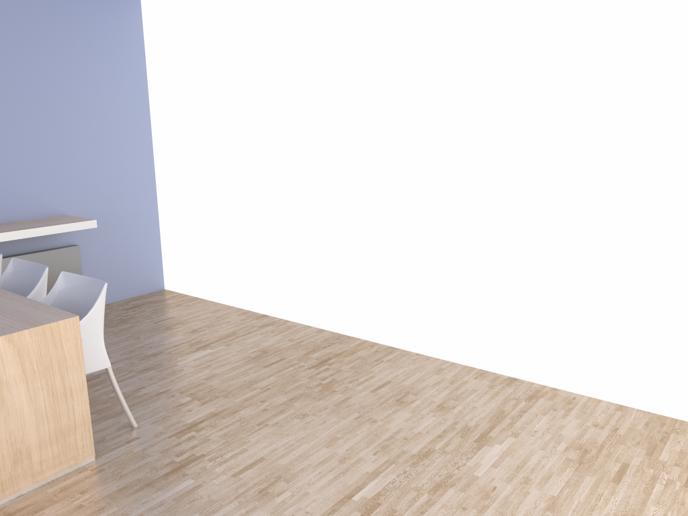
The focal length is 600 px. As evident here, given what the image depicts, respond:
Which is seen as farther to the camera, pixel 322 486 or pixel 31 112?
pixel 31 112

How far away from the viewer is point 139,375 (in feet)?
12.4

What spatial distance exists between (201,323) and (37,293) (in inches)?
64.4

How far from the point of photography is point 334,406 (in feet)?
10.9

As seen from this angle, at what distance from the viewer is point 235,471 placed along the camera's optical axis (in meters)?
2.71

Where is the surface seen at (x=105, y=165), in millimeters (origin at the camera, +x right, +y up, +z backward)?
(-2076, 803, -5179)

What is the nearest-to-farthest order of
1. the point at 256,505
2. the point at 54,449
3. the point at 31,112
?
the point at 256,505, the point at 54,449, the point at 31,112

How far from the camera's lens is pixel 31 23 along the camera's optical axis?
456 cm

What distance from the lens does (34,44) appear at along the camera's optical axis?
15.1ft

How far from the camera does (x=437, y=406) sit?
130 inches

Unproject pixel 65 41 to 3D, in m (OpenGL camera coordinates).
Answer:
(-2.23, 1.74, -4.78)

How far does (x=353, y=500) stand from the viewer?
8.19 feet

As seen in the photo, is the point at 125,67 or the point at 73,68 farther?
the point at 125,67

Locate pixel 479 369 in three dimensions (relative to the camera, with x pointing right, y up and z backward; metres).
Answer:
(0.86, -0.71, -3.80)

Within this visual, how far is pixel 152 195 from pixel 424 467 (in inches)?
154

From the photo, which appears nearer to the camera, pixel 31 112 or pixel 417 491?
pixel 417 491

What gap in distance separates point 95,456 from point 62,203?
274 cm

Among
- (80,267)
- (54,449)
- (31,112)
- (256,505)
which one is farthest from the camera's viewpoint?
(80,267)

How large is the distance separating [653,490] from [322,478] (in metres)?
1.41

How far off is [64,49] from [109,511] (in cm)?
381

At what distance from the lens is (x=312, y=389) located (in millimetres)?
3555

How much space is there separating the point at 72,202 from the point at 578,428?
420 cm

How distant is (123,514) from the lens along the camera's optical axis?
242 cm
